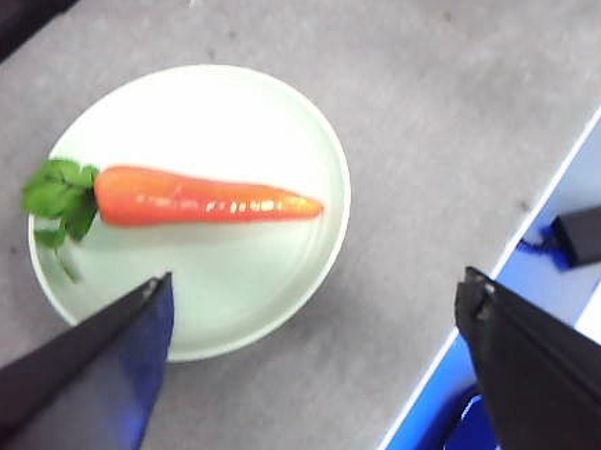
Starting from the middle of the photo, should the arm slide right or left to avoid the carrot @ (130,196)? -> right
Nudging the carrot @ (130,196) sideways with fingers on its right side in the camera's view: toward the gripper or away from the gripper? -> away from the gripper
